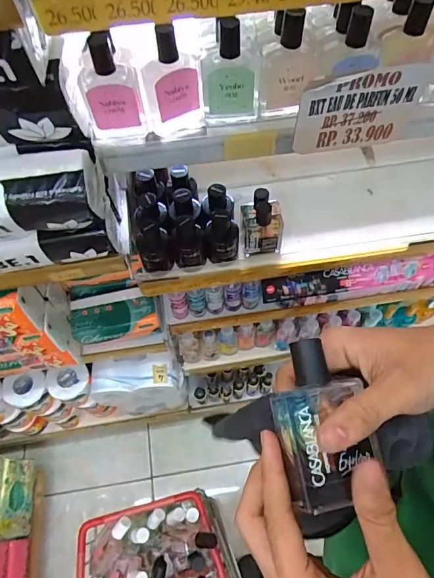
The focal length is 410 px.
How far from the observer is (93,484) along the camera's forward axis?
4.296 ft

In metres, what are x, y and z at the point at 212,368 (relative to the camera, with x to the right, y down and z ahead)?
(-0.013, 0.205, 1.058)

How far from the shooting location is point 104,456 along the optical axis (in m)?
1.326

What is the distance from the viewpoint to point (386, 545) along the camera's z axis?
230mm

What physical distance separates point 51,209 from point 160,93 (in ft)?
0.568

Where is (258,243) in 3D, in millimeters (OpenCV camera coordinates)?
(63, -71, 637)

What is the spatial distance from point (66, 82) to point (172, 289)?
0.331m

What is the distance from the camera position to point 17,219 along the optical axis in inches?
18.07

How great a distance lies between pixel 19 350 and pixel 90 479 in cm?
75.1

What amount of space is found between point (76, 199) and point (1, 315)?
0.310 meters

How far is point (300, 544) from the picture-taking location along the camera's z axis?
24.4cm

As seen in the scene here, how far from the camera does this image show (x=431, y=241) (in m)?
0.648

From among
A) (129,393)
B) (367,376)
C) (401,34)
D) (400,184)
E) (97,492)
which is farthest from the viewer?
(97,492)

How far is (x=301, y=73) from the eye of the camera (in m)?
0.426

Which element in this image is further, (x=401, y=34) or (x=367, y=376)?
(x=401, y=34)

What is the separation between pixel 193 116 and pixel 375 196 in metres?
0.392

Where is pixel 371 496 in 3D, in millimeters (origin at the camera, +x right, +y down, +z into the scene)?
(89, 120, 237)

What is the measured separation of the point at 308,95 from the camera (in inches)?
15.95

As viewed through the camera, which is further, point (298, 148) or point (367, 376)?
point (298, 148)

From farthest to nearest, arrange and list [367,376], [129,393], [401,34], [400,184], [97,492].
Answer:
[97,492], [129,393], [400,184], [401,34], [367,376]

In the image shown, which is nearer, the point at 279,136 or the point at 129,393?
the point at 279,136

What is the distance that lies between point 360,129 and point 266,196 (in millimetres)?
167

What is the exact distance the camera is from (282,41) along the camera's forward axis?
427mm
